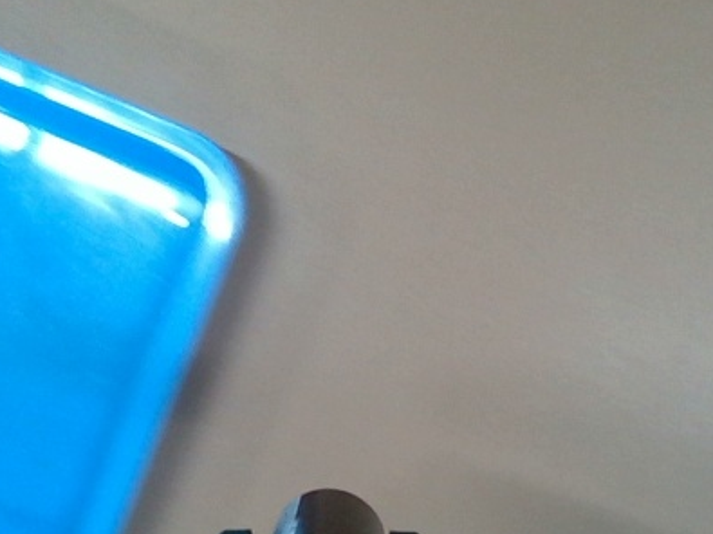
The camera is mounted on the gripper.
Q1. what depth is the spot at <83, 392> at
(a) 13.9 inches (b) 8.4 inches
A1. a

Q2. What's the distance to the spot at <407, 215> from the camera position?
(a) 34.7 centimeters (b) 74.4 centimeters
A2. a

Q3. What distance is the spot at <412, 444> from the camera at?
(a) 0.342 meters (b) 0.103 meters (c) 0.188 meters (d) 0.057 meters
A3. a

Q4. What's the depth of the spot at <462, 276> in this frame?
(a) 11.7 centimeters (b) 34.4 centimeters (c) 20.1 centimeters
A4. b

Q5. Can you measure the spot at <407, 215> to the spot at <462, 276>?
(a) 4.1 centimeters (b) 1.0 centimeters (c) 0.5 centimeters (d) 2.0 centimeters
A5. a

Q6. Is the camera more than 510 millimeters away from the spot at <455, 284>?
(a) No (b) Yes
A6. a

